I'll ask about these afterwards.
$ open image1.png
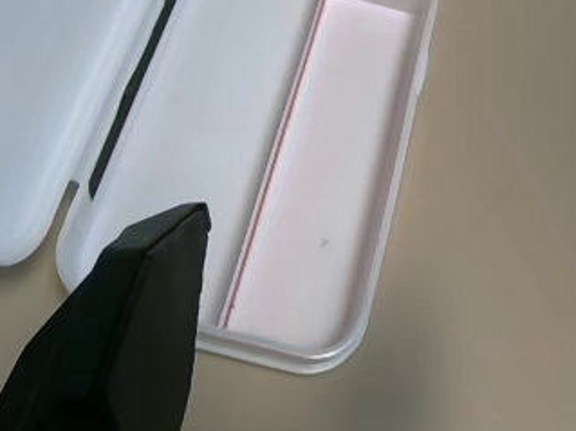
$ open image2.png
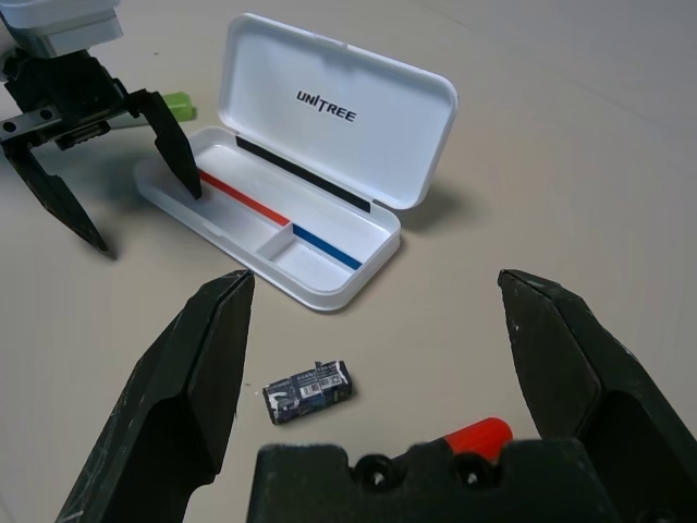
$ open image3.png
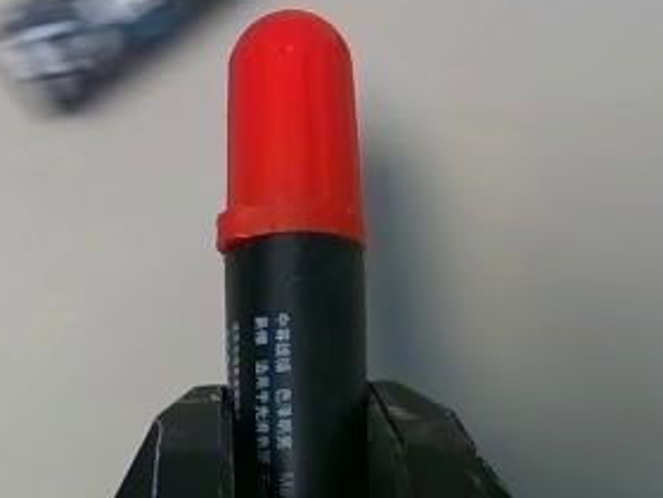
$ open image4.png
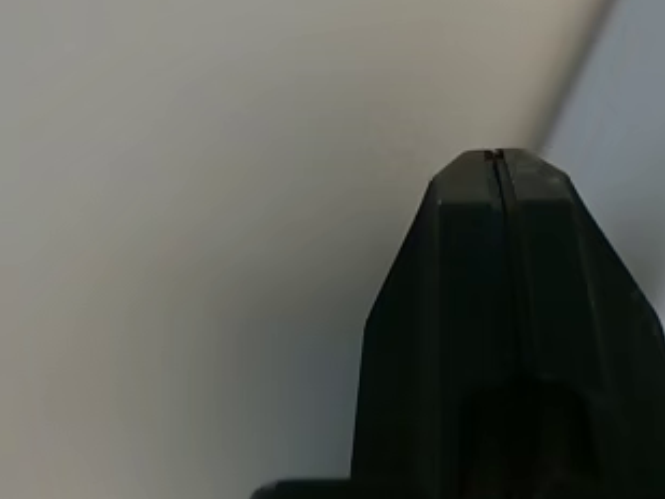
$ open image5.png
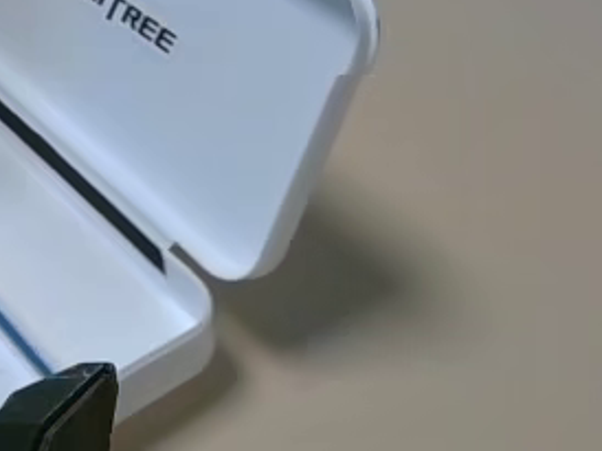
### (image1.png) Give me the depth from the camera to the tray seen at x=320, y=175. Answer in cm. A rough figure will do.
23

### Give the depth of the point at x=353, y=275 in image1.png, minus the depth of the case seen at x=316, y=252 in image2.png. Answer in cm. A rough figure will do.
-7

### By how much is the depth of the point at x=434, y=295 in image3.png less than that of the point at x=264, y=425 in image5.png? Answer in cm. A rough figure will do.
7

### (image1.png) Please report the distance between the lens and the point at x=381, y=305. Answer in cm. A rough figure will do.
21

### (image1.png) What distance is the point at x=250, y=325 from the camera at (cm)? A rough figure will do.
20

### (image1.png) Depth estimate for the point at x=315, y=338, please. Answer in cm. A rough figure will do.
20

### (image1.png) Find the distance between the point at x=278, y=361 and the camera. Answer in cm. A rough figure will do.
20

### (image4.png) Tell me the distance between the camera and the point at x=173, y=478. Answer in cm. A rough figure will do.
19

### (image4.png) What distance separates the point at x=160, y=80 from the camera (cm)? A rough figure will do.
22

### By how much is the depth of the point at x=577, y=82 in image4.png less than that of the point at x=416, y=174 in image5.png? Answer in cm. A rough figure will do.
12

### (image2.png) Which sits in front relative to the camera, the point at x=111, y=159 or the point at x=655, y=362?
point at x=655, y=362

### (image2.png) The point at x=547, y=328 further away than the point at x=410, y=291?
no

